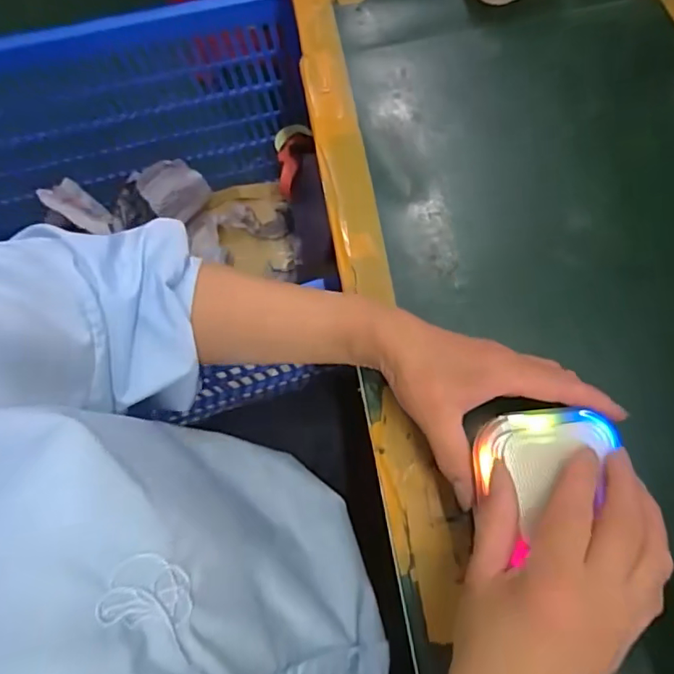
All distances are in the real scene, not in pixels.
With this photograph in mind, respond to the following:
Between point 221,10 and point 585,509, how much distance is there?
755mm

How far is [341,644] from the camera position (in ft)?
1.27

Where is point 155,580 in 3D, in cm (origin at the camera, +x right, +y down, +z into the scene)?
(-7.8, 10.8, 26.1)

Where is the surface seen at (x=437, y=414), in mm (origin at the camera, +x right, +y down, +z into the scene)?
(66, 48, 323)

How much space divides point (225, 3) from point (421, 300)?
1.846 feet

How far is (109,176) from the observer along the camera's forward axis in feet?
3.09

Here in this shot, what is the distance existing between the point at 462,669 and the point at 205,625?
0.404 ft

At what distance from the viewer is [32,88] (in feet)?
2.58

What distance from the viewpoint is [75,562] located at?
24.1 centimetres

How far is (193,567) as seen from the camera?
0.28 m

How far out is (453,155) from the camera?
0.45m

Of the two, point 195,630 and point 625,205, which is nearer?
point 195,630

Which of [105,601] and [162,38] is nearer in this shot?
[105,601]

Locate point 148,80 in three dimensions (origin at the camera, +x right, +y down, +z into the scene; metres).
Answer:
(-0.277, -0.393, 0.797)

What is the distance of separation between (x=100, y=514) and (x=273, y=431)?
29.2 centimetres

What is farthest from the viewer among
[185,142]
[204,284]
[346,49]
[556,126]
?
[185,142]

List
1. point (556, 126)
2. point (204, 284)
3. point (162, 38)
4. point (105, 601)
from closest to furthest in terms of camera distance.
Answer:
point (105, 601), point (204, 284), point (556, 126), point (162, 38)

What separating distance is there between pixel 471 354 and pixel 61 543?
22.3 cm

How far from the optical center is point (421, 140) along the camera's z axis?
455mm

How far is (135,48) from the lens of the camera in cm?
75.2

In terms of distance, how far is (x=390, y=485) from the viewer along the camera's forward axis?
0.37 metres

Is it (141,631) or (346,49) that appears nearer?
(141,631)

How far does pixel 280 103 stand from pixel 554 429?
75.8 centimetres
